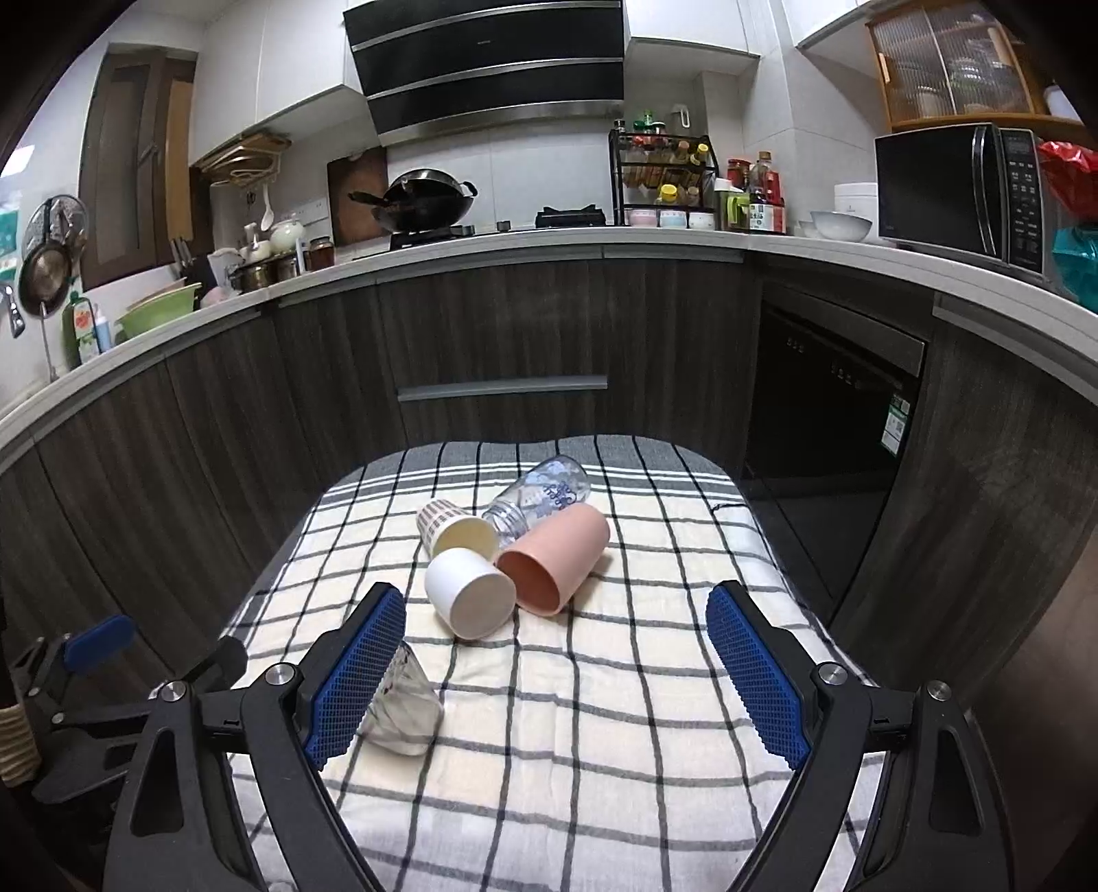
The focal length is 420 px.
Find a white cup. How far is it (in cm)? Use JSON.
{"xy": [470, 593], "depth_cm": 32.9}
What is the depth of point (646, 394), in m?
1.092
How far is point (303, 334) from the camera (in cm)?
103.1
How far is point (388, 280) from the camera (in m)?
0.954
